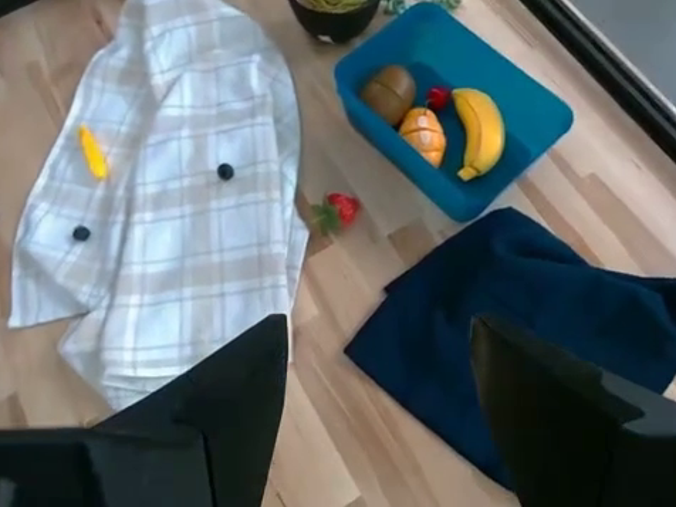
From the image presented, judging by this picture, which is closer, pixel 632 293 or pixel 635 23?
pixel 632 293

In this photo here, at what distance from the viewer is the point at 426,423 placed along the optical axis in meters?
0.375

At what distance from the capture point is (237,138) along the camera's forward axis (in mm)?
439

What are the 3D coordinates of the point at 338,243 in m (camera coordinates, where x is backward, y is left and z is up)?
(-0.432, -0.001, 0.009)

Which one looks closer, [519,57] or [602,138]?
[602,138]

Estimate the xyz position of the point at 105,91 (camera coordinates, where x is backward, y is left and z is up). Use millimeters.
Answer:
(-491, 247, 172)

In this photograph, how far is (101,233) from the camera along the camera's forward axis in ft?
1.453

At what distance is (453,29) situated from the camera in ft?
1.403

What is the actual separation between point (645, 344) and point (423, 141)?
25.0 centimetres

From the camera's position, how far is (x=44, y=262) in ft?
1.404

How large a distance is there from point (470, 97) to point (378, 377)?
274 millimetres

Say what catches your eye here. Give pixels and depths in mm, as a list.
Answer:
- tupperware (524, 132): 443 mm
- white checked cloth (176, 196): 436 mm
- dark navy cloth (546, 324): 383 mm

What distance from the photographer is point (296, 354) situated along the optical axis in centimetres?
40.2

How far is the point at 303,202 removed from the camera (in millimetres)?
446

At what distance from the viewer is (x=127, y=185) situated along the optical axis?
1.473 feet

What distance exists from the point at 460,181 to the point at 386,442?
24.5 cm

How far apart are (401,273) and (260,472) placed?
34.5 centimetres
